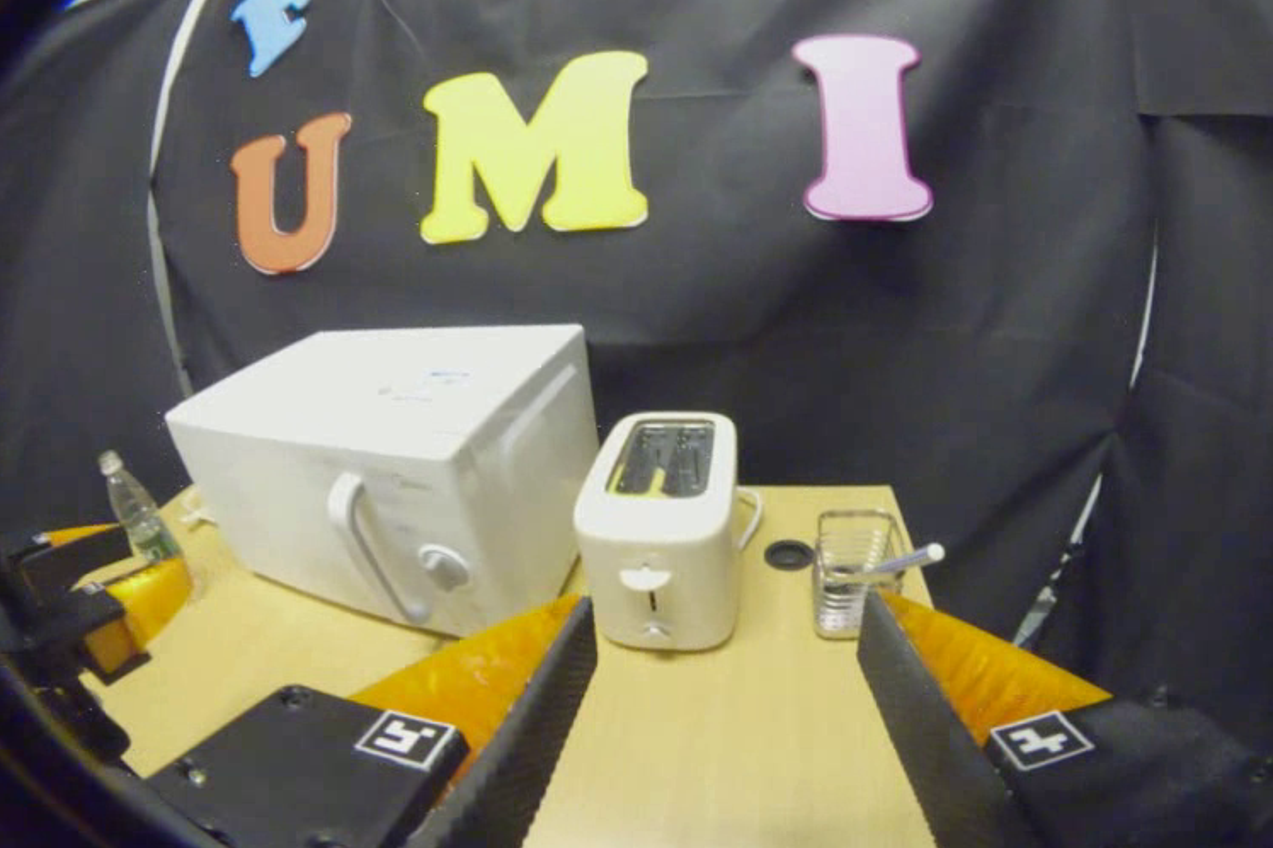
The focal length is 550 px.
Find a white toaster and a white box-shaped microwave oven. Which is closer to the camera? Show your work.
White toaster: pixel (656, 503), depth: about 42.9 cm
White box-shaped microwave oven: pixel (383, 452), depth: about 33.1 cm
Depths: 33.1 < 42.9
Answer: white box-shaped microwave oven
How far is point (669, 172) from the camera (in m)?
0.69
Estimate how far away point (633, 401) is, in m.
0.80
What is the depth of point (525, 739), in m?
0.08
